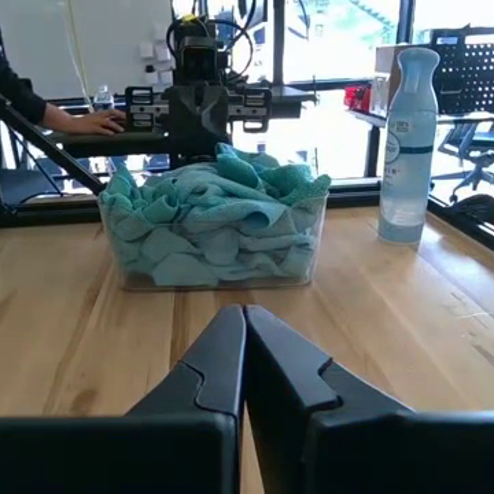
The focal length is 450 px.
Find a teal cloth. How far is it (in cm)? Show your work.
Pixel: (218, 220)
Edges: (105, 226), (323, 205)
Size in pixels = √((323 - 105)² + (226 - 205)²) = 219 px
Physical size ≈ 23.9 cm
Distance = focal length × physical size / size in pixels = 450 × 23.9 / 219 = 49.1 cm
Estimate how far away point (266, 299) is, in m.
0.487
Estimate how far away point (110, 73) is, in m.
3.424
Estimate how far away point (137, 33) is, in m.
3.362
